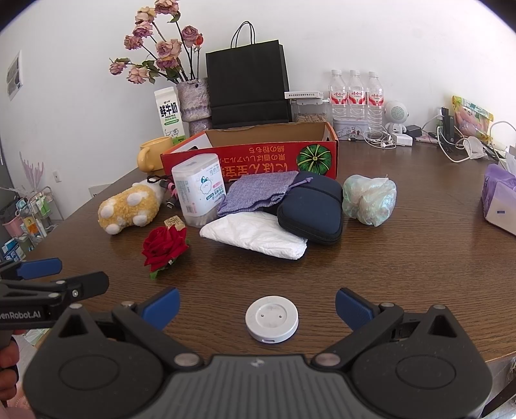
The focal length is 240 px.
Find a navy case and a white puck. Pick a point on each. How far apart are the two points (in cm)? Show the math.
Navy case: at (310, 208), depth ~ 25.1 cm
White puck: at (271, 317), depth ~ 17.7 cm
Difference in the image plane ~ 10.2 cm
Depth difference = 25.1 - 17.7 = 7.4 cm
Distance = sqrt(difference in the image plane**2 + depth difference**2) = sqrt(10.2**2 + 7.4**2) = 12.6 cm
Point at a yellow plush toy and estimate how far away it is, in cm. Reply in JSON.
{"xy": [135, 207], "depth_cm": 31.1}
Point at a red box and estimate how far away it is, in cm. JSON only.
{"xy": [294, 146], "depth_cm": 36.7}
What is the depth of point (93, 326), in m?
0.061
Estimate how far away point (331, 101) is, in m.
0.663
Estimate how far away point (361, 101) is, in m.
0.636
